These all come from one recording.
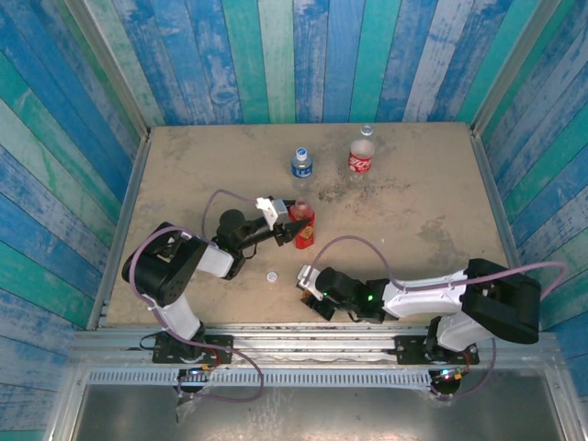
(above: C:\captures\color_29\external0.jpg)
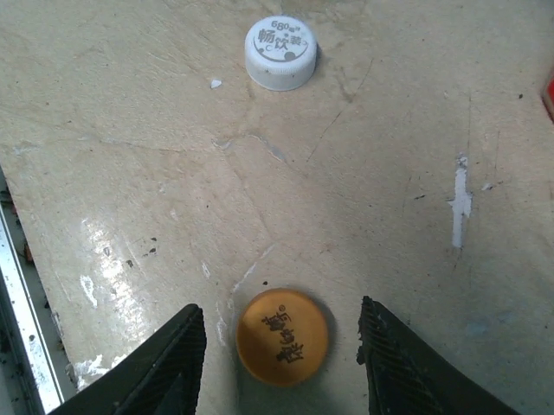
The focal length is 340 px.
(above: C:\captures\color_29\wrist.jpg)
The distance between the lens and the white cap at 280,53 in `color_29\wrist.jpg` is 13 cm.
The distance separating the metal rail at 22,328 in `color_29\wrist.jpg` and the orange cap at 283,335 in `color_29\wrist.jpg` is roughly 9 cm.
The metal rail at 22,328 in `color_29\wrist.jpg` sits 12 cm from the camera.
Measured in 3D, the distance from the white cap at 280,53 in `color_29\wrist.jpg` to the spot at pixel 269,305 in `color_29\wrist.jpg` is 10 cm.
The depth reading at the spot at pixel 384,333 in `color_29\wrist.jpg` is 7 cm.
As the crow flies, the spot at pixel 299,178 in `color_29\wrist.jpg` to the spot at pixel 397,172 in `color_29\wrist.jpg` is 4 cm.
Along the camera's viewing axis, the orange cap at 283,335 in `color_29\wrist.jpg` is 11 cm out.
